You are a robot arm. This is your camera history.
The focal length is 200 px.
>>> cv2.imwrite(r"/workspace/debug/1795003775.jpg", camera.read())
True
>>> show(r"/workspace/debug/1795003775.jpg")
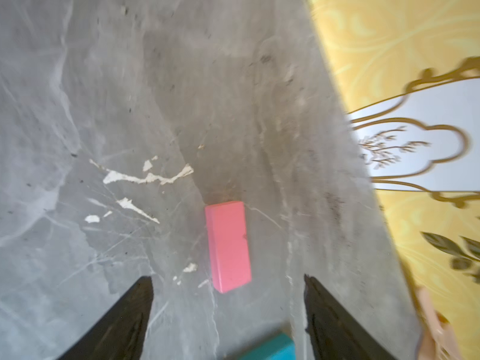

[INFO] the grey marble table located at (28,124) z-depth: 0.105 metres
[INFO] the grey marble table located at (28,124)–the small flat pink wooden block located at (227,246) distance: 0.145 metres
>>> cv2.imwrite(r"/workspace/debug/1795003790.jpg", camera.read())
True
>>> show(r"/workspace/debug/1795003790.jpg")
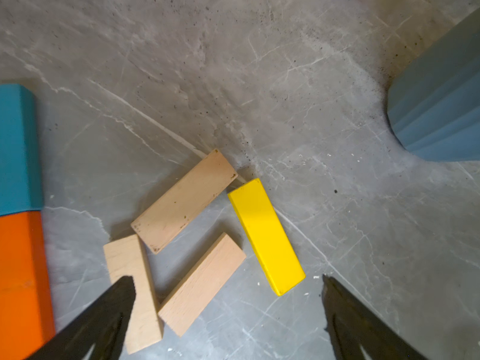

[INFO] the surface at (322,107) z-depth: 0.222 metres
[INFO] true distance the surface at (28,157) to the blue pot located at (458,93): 0.333 metres
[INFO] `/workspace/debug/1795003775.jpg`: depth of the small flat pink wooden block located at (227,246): 0.156 metres
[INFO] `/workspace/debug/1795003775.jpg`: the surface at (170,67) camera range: 0.151 metres
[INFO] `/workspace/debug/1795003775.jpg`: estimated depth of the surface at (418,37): 0.221 metres
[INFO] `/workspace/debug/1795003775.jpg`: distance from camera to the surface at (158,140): 0.144 metres
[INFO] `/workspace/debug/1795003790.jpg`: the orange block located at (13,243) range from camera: 0.126 metres
